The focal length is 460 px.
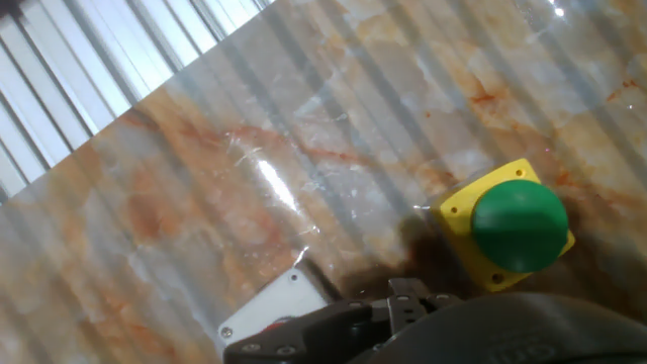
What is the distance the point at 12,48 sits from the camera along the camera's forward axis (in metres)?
0.395

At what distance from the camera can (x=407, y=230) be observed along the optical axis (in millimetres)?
382

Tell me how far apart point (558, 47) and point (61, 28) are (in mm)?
423

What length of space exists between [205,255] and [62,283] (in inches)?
4.78

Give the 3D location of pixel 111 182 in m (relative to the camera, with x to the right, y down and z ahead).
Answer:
(-0.183, -0.001, 0.386)

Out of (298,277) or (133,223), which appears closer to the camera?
(298,277)

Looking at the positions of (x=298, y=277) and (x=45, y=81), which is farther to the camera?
(x=45, y=81)

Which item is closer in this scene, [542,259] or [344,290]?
[542,259]

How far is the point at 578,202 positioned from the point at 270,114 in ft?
0.876

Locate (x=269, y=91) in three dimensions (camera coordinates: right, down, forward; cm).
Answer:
(-5.1, -7.8, 38.7)

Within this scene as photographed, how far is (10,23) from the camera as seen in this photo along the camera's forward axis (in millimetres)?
395

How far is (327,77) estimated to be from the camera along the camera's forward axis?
387 millimetres

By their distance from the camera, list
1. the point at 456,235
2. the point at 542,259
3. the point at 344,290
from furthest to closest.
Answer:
the point at 344,290
the point at 456,235
the point at 542,259

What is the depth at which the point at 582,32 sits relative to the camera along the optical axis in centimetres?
38.5

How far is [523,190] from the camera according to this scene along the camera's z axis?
0.296 meters

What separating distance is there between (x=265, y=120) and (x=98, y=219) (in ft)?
0.533

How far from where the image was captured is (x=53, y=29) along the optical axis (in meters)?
0.394

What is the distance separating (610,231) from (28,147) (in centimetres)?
49.3

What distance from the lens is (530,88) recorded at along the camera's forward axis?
1.259ft

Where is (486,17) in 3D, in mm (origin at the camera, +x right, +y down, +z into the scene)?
(132, -140, 387)

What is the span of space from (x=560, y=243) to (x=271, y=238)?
0.707ft

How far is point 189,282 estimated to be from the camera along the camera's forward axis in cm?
38.2

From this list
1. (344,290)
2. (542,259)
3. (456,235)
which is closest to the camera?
(542,259)
